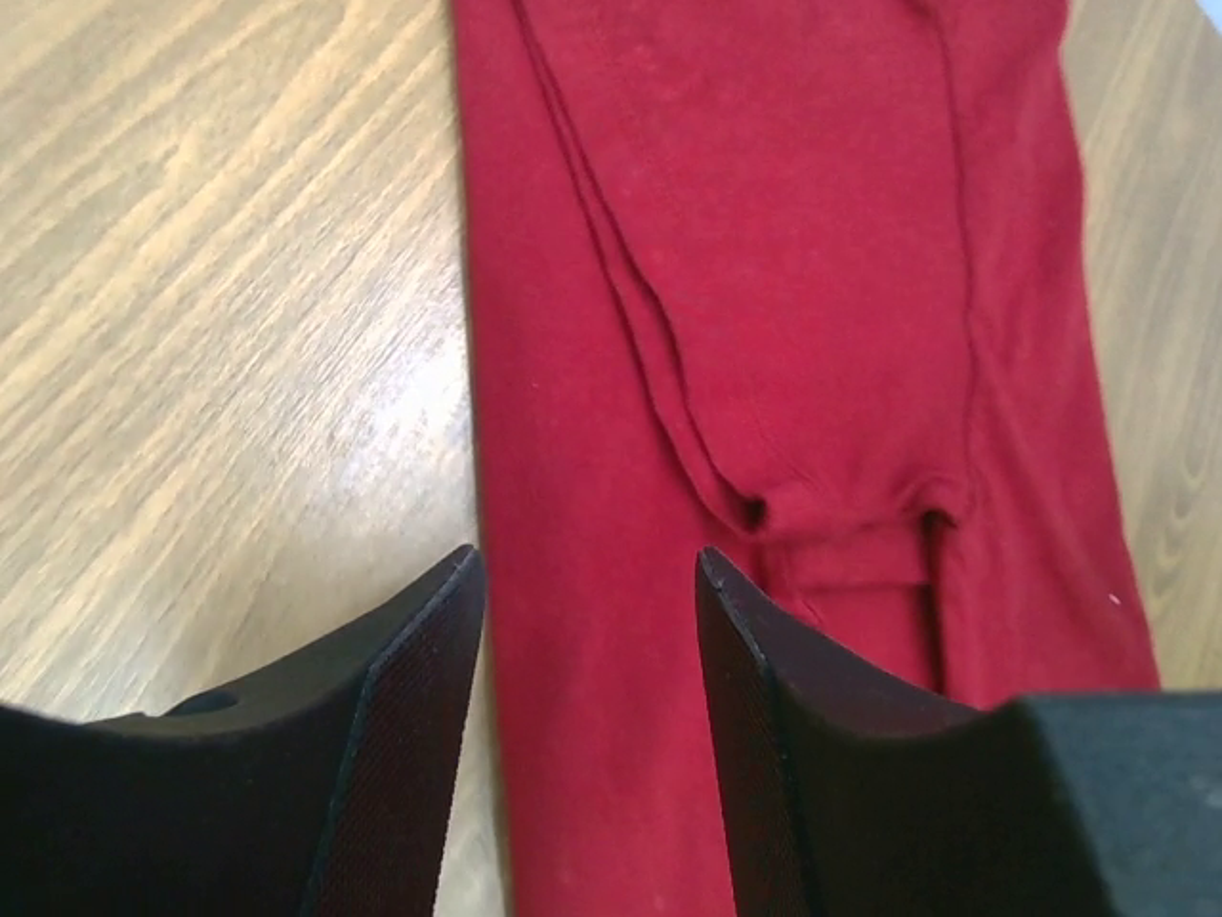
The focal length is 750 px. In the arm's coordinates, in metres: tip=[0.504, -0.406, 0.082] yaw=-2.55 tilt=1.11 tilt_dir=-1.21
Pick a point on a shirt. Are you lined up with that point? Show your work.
Shirt: pixel (802, 287)
Where the gripper would land if it went straight down: (510, 573)
Error right in the image ~ 0.099 m
Error up in the image ~ 0.097 m
Image right, in the arm's axes = (cos(yaw), sin(yaw)) = (cos(-2.55), sin(-2.55)) = (-0.830, -0.558)
Image up, in the arm's axes = (-sin(yaw), cos(yaw)) = (0.558, -0.830)
Move = error right * image right + error up * image up = 0.099 * (-0.830, -0.558) + 0.097 * (0.558, -0.830) = (-0.028, -0.136) m
Goal = tip + move = (0.504, -0.406) + (-0.028, -0.136) = (0.476, -0.542) m
Length of the move = sqrt((-0.028)**2 + (-0.136)**2) = 0.139 m
Lined up (within 0.02 m)? 0.139 >= 0.02, so no
